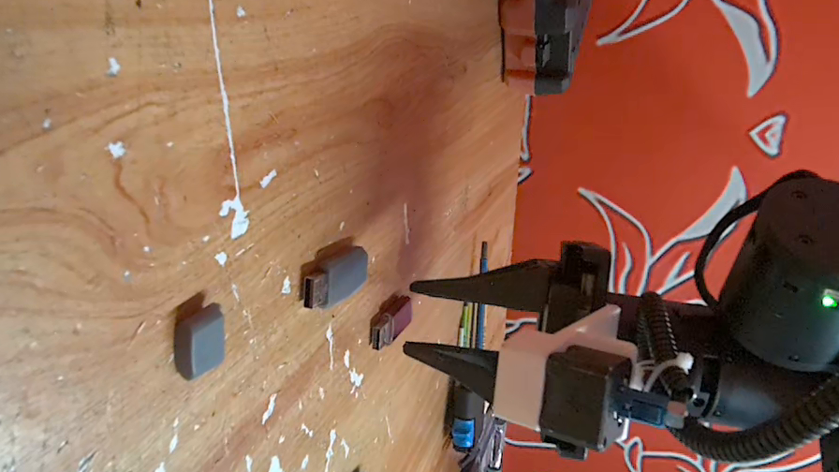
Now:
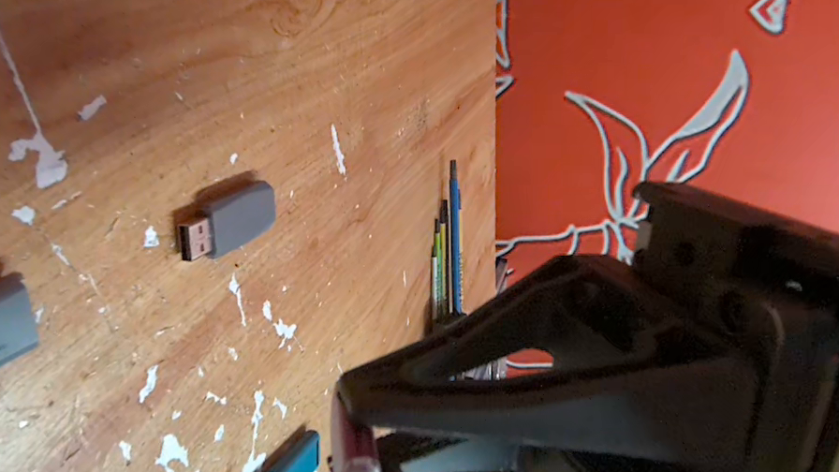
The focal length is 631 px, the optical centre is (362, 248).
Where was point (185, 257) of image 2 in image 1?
[306, 304]
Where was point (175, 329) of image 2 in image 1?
[290, 365]
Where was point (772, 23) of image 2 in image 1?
[770, 147]
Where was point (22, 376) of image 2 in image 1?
[202, 387]
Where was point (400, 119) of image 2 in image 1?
[450, 202]
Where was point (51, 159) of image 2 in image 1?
[241, 216]
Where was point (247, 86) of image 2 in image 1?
[356, 167]
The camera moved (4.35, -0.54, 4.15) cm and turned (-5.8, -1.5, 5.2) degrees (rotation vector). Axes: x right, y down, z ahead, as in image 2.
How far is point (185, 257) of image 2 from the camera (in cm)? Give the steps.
Match in image 1: (306, 304)
Lens distortion: small
Corrected for the turn = (306, 304) rotated by (5.8, 1.5, -5.2) degrees = (325, 244)
Shift in x = 325 − 185 = 140 px
Pixels from centre = 325 − 362 = -37 px
Depth = (focal length × move right − pixels from centre × move ahead) / shift = (631 × 4.35 − (-37) × 4.15) / 140 = (2744.85 − (-153.55)) / 140 = 2898.4 / 140 = 20.7 cm
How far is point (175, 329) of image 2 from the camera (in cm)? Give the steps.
Match in image 1: (290, 365)
Lens distortion: small
Corrected for the turn = (290, 365) rotated by (5.8, 1.5, -5.2) degrees = (315, 305)
Shift in x = 315 − 175 = 140 px
Pixels from centre = 315 − 362 = -47 px
Depth = (focal length × move right − pixels from centre × move ahead) / shift = (631 × 4.35 − (-47) × 4.15) / 140 = (2744.85 − (-195.05)) / 140 = 2939.9 / 140 = 21.0 cm
